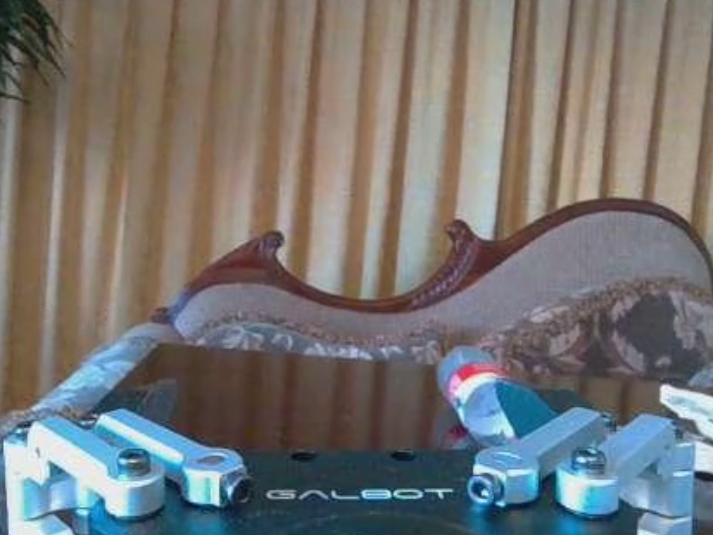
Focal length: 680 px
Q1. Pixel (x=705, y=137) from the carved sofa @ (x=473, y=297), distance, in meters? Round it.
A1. 1.3

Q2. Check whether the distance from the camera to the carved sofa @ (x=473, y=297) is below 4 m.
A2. Yep

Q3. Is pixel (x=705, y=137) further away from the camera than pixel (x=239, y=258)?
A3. Yep

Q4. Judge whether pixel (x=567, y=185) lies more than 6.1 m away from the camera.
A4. Nope

